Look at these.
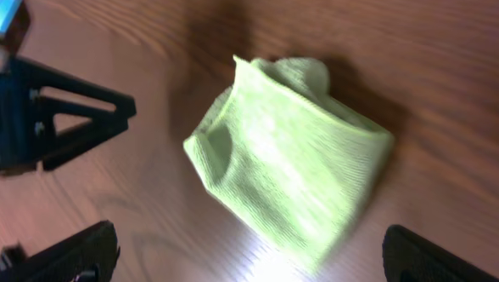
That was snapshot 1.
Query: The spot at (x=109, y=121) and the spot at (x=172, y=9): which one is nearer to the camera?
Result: the spot at (x=109, y=121)
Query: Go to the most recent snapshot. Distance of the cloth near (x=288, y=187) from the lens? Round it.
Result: 0.22 meters
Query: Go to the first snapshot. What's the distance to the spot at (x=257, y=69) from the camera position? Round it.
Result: 0.21 meters
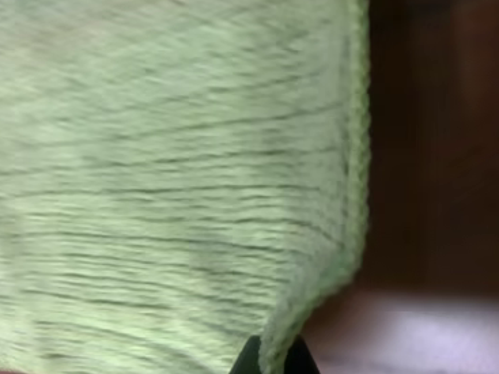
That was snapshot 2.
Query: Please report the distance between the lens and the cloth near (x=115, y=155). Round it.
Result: 0.12 meters
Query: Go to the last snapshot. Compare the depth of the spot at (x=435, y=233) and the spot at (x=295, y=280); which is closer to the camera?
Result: the spot at (x=435, y=233)
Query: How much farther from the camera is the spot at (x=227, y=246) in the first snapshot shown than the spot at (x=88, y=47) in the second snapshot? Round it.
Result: 0.15 meters
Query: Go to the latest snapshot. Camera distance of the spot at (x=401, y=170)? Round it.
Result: 0.09 meters
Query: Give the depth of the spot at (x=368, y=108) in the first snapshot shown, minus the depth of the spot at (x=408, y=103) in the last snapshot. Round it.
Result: 0.14 meters
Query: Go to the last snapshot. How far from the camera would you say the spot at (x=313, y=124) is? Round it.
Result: 0.09 meters
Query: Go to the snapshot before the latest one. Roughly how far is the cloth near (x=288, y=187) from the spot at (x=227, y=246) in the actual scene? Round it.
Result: 0.10 meters
